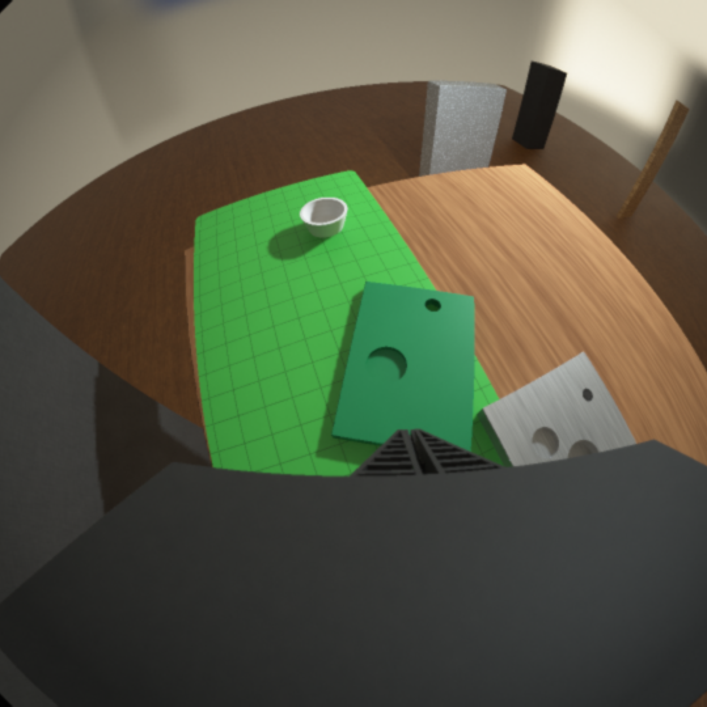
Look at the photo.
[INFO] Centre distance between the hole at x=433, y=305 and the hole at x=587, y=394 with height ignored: 18.4 cm
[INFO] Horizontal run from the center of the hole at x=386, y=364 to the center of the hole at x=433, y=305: 8.3 cm
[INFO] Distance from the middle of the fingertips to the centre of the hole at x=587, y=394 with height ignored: 20.3 cm
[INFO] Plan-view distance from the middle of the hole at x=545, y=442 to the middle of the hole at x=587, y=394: 7.3 cm
